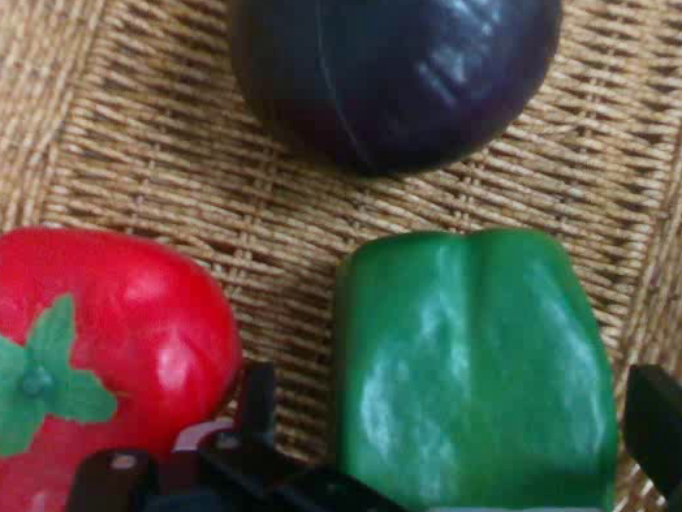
The distance separating the green bell pepper at (x=478, y=362) and the red tomato at (x=68, y=375) is roughly 3 inches.
The distance from the camera to the dark purple onion at (x=392, y=38) comes out to 7 inches.
From the dark purple onion at (x=392, y=38) to the basket floor at (x=159, y=153) it is 4 inches.
From the lens, the red tomato at (x=68, y=375) is about 6 inches away.
The scene depth at the spot at pixel (x=199, y=14) is 9 inches.
